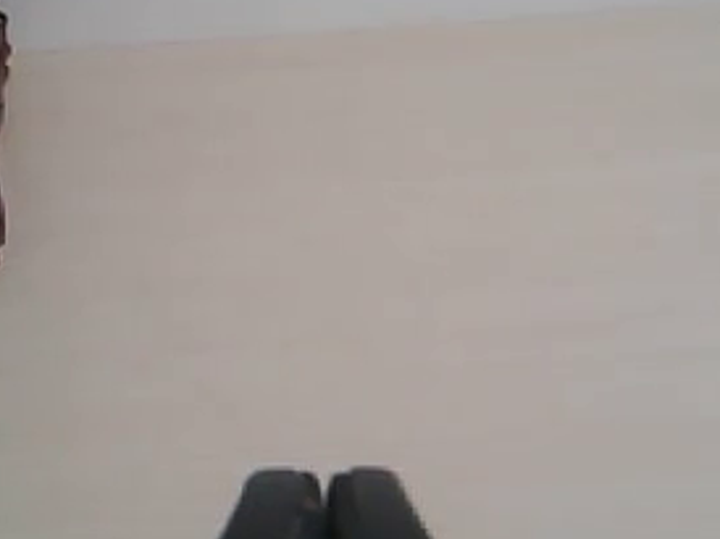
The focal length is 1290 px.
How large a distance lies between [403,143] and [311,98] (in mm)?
63

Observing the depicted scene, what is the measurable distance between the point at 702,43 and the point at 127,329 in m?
0.335

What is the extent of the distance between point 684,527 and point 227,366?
6.21 inches

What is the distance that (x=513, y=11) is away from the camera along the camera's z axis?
67.6cm

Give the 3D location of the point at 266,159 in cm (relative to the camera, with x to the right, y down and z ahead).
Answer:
(-4.1, -4.8, 56.3)

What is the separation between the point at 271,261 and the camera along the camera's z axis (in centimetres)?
49.5

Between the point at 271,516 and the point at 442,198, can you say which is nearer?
the point at 271,516

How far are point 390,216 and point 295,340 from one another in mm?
86

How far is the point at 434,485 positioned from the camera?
0.393 m

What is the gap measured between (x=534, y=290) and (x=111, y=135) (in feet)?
0.722

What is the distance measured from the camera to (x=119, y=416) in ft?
1.390

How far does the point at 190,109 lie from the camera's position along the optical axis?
1.980ft

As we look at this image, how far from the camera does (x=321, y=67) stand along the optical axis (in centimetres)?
63.5

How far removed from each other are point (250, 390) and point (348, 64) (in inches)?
9.86

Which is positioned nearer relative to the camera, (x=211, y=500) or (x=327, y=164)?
(x=211, y=500)

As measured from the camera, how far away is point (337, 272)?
0.489 metres

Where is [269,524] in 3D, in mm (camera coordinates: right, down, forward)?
(-7, 20, 104)

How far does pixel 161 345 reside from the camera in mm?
454

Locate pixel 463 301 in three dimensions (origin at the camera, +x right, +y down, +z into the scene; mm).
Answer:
(37, 11, 470)

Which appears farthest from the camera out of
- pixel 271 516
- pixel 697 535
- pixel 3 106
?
pixel 3 106

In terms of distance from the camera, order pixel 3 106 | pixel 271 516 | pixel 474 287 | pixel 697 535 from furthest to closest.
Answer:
1. pixel 3 106
2. pixel 474 287
3. pixel 697 535
4. pixel 271 516

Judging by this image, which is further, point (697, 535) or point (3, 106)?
point (3, 106)

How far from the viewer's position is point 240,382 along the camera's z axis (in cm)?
43.5
